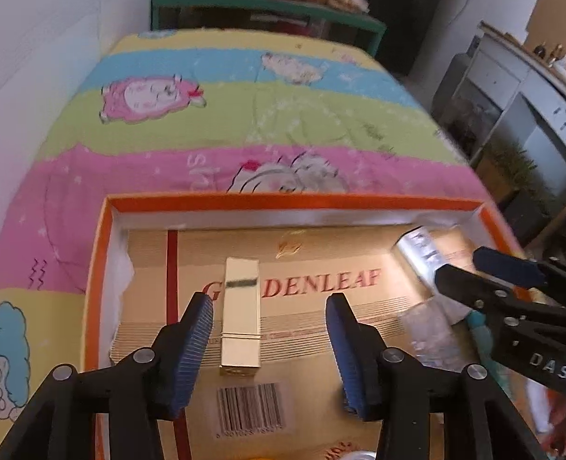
Does the spot at (x=182, y=382) sit beyond the 1 in mark from the camera? Answer yes or no.
Yes
Kindly provide the distance between the gold rectangular tube at (x=240, y=316) and the orange-rimmed box at (x=291, y=201). Measure in inches. Answer in a sentence.
Taking depth into account, the gold rectangular tube at (x=240, y=316) and the orange-rimmed box at (x=291, y=201) are 3.0 in apart.
Which is the more faraway one, the spot at (x=435, y=161) or the gold rectangular tube at (x=240, y=316)? Answer in a sentence.
Of the two, the spot at (x=435, y=161) and the gold rectangular tube at (x=240, y=316), the farther is the spot at (x=435, y=161).
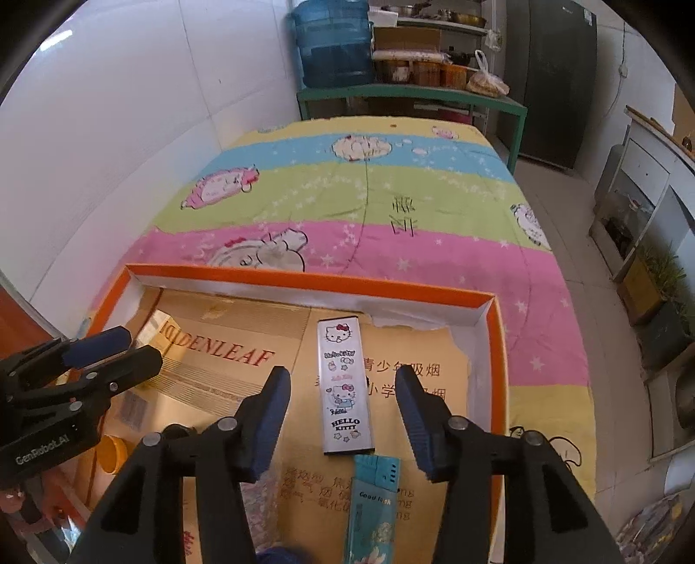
Does the striped cartoon quilt at (x=369, y=195) sit beyond the 5 in mark from the camera? Answer yes or no.
Yes
Kindly provide the distance between the spot at (x=356, y=424) and the green shelf at (x=413, y=93). Measure in inches. Answer in a sentence.
Taking depth into account, the spot at (x=356, y=424) and the green shelf at (x=413, y=93) are 37.6 in apart.
Which is the more faraway one, the teal lighter-like case at (x=372, y=503) or the green shelf at (x=413, y=93)? Answer in a sentence.
Of the two, the teal lighter-like case at (x=372, y=503) and the green shelf at (x=413, y=93), the farther is the green shelf.
